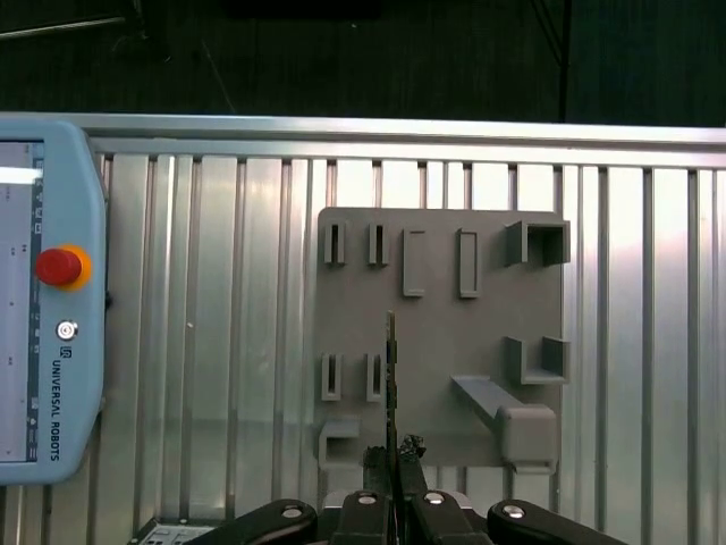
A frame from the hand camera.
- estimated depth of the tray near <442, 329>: 37.8 cm
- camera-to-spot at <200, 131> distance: 39.2 cm
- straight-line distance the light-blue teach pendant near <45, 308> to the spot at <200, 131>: 19.2 cm
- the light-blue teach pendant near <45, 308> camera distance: 35.4 cm
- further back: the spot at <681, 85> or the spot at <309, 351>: The spot at <681, 85>
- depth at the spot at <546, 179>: 39.0 cm
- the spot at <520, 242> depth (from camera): 34.8 cm
